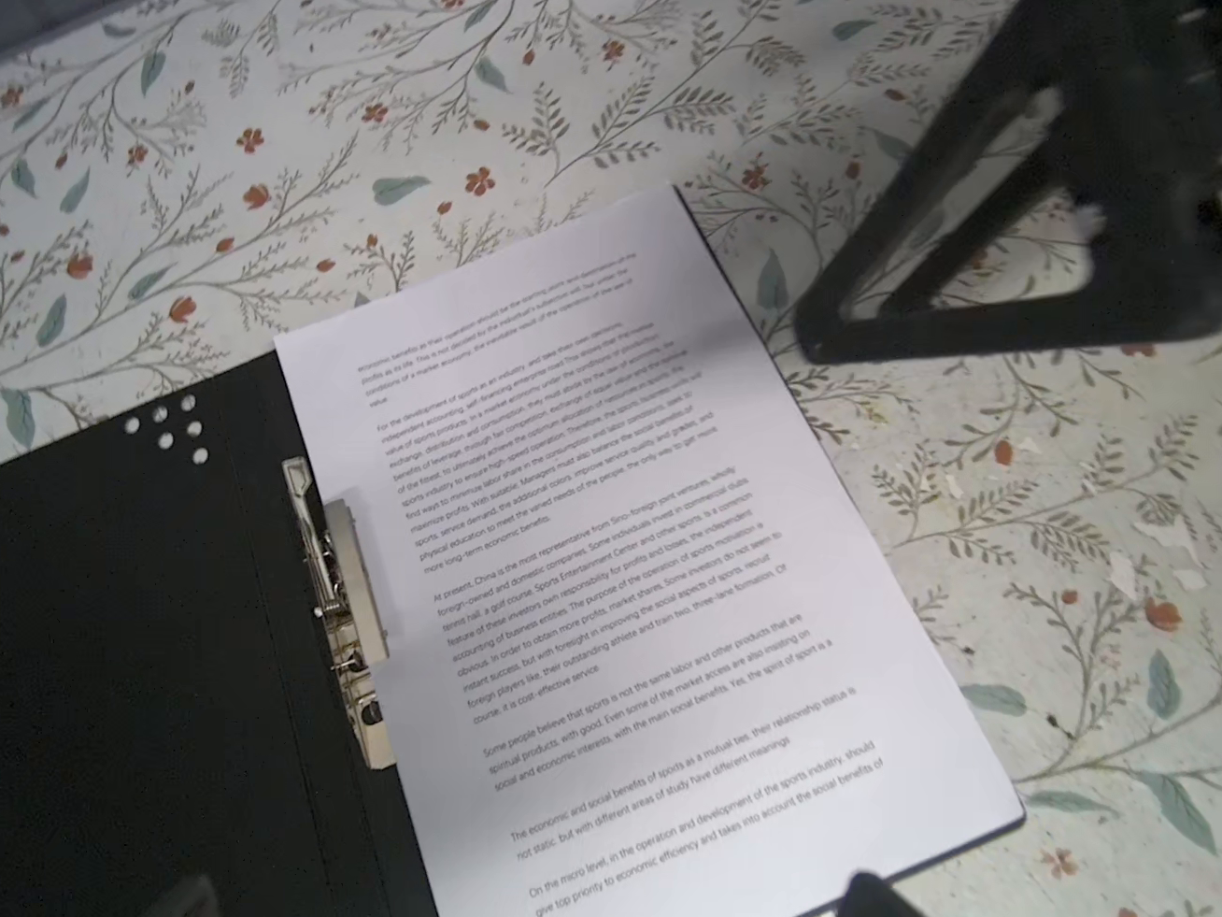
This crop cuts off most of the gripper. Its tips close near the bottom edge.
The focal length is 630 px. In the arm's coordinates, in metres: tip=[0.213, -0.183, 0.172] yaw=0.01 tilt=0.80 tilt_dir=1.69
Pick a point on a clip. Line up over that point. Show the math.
Clip: pixel (345, 613)
Where the gripper would land: (565, 832)
Gap right in the image ≈ -0.093 m
Gap up in the image ≈ 0.083 m
Image right, in the arm's axes = (cos(yaw), sin(yaw)) = (cos(0.01), sin(0.01)) = (1.000, 0.010)
Image up, in the arm's axes = (-sin(yaw), cos(yaw)) = (-0.010, 1.000)
Move = gap right · image right + gap up · image up = -0.093 · (1.000, 0.010) + 0.083 · (-0.010, 1.000) = (-0.094, 0.082) m
Target = tip + move = (0.213, -0.183) + (-0.094, 0.082) = (0.119, -0.101) m
Length of the move = √((-0.094)² + 0.082²) = 0.125 m
Already lined up (within 0.02 m)? 0.125 ≥ 0.02, so no
